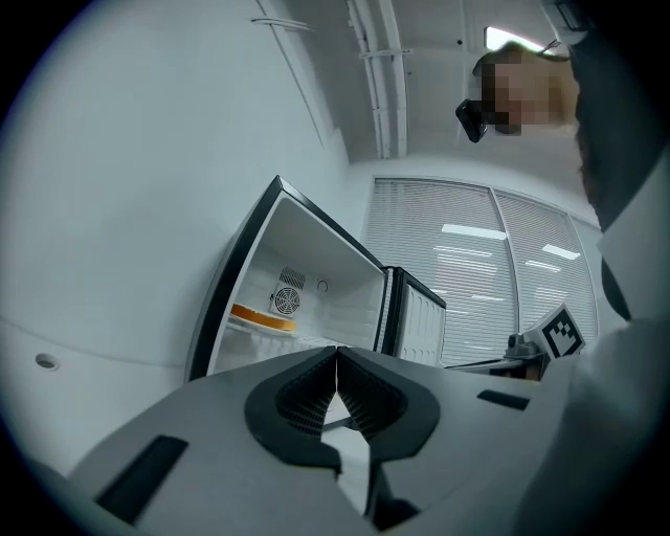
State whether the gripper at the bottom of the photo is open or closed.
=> Closed, tips together
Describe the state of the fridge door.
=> Open
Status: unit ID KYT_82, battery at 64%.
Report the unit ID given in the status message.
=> The unit ID is KYT_82.
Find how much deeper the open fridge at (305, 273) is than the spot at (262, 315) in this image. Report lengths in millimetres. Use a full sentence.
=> The additional distance from the camera to the open fridge at (305, 273), beyond the spot at (262, 315), is 280 millimetres.
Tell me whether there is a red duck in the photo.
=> No, there is no red duck in the photo.
